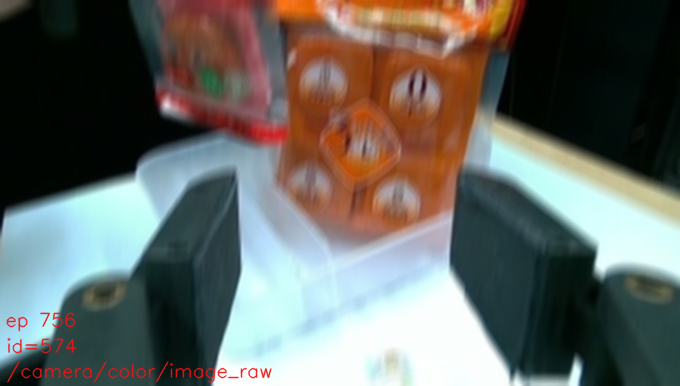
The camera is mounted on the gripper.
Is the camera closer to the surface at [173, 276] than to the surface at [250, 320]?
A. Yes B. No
A

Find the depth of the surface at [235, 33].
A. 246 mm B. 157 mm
A

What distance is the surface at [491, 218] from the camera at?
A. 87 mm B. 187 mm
A

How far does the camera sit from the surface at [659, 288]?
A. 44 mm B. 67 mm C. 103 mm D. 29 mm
B

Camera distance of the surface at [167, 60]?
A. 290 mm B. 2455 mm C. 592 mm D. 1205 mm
A

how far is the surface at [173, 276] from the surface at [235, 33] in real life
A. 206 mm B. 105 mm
A

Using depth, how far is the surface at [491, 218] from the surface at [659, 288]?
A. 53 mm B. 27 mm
B

